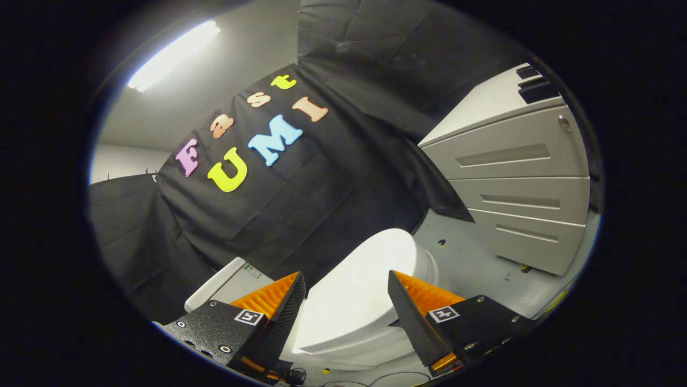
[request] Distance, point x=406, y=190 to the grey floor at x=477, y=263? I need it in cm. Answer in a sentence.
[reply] The actual distance between point x=406, y=190 and the grey floor at x=477, y=263 is close to 71.4 cm.
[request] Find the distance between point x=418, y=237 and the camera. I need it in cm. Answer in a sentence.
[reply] Looking through the camera, point x=418, y=237 is about 89.4 cm away.
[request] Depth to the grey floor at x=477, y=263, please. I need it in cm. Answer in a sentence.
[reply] Along the camera's viewing axis, the grey floor at x=477, y=263 is 46.3 cm out.
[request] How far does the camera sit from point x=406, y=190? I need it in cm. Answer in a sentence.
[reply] The range from the camera to point x=406, y=190 is 108.8 cm.
